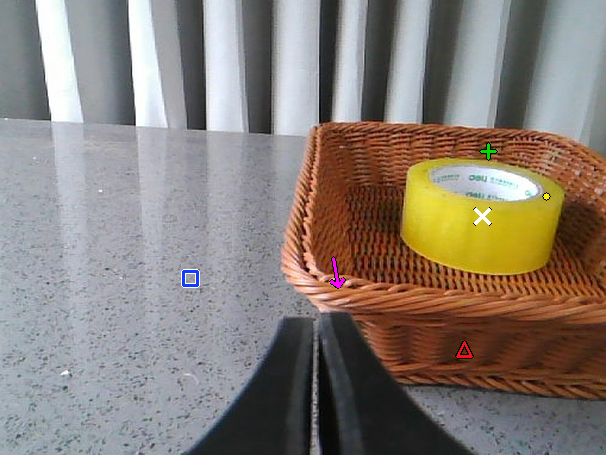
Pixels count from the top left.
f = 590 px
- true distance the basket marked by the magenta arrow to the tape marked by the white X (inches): 6.5
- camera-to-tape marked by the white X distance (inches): 15.4
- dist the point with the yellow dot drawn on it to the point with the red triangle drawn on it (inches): 6.6
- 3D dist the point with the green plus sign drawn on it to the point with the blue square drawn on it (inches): 11.9
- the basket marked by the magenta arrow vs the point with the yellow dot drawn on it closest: basket marked by the magenta arrow
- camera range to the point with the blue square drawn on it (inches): 16.6
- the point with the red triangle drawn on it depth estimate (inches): 11.5
